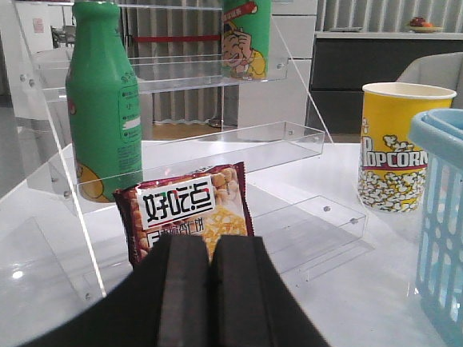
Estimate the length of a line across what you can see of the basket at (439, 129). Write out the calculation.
Real span ≈ 20.3 cm
Edge pixels: (438, 109), (438, 330)
Span in the image = 330 - 109 = 221 px
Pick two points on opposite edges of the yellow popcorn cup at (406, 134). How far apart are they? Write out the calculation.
Real span ≈ 19.1 cm
Edge pixels: (404, 211), (409, 84)
Span in the image = √((409 - 404)² + (211 - 84)²) = 127 px
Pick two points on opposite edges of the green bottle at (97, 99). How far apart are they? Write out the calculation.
Real span ≈ 6.2 cm
Edge pixels: (68, 103), (137, 96)
Span in the image = √((137 - 68)² + (103 - 96)²) = 69 px
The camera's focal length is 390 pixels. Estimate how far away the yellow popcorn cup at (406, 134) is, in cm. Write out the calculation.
Depth = focal length × real span / span in the image = 390 × 19.1 / 127 = 58.7 cm
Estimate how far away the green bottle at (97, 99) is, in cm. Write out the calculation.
Depth = focal length × real span / span in the image = 390 × 6.2 / 69 = 35.0 cm
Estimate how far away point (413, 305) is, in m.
0.399
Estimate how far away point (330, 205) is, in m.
0.614
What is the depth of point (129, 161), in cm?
37.8
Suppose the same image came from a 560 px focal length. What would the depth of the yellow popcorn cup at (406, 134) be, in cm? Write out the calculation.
Depth = focal length × real span / span in the image = 560 × 19.1 / 127 = 84.2 cm
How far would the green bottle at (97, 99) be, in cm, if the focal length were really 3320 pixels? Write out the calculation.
Depth = focal length × real span / span in the image = 3320 × 6.2 / 69 = 298.3 cm
